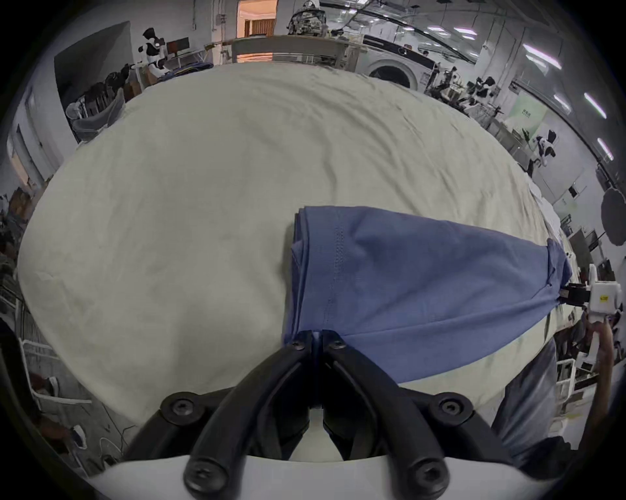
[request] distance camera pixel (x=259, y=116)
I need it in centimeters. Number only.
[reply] 21.2
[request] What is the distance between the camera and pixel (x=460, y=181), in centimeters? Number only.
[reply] 22.5
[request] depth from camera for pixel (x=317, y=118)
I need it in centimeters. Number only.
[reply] 22.5
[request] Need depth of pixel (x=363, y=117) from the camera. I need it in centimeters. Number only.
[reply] 25.2
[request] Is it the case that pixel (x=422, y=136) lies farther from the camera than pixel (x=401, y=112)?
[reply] No.
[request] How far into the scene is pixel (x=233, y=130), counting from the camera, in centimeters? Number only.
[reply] 19.1
